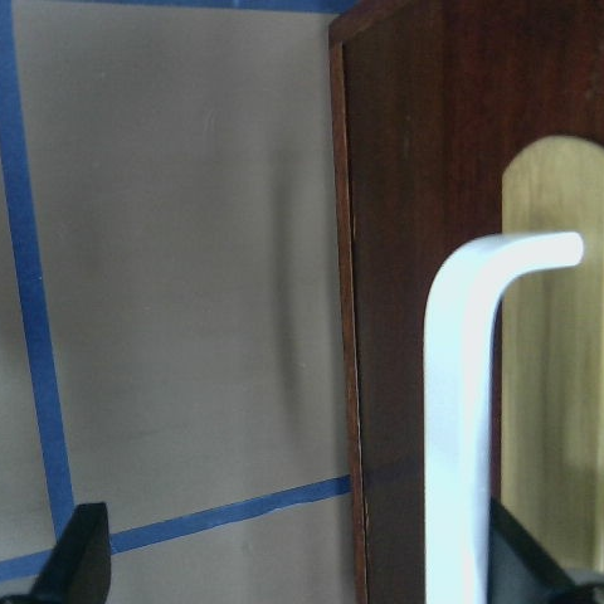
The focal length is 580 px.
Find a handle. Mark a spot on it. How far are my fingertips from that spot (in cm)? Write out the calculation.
Where the fingertips would meet: pixel (281, 513), depth: about 16.0 cm
Handle: pixel (468, 286), depth: about 13.0 cm
Forward = object depth - fingertip depth = 13.0 - 16.0 = -3.0 cm
Right of the fingertips: about 3.9 cm
Down from the fingertips: about -6.1 cm
Total distance = sqrt(forward^2 + right^2 + down^2) = sqrt((-3.0)^2 + 3.9^2 + (-6.1)^2) = 7.8 cm
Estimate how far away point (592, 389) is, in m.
0.139
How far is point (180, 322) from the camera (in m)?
0.267
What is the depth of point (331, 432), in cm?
30.1
